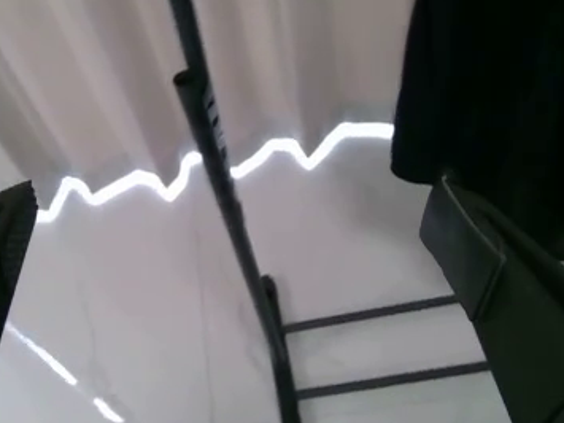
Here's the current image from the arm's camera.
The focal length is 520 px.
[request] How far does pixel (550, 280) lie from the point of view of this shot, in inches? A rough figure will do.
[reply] 7 in
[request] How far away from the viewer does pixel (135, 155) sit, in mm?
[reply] 1323 mm
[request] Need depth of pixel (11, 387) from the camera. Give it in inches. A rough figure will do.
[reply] 43 in
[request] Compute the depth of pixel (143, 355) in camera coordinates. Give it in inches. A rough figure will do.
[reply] 44 in
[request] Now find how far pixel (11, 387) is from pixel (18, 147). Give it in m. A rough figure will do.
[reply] 0.60 m
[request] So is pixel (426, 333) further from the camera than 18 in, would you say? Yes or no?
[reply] Yes
